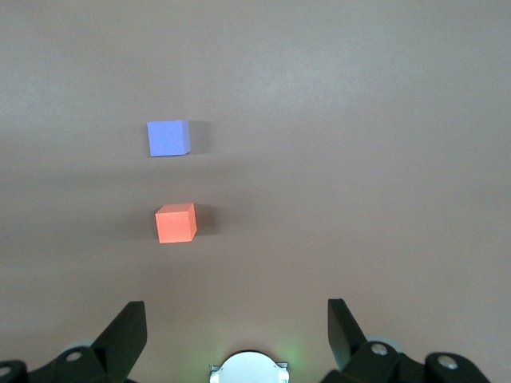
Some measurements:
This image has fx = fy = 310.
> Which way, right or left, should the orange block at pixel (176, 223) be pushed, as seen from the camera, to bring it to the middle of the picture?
right
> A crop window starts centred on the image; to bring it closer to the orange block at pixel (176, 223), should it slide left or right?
left
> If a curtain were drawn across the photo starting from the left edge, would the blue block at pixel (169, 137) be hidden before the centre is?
yes
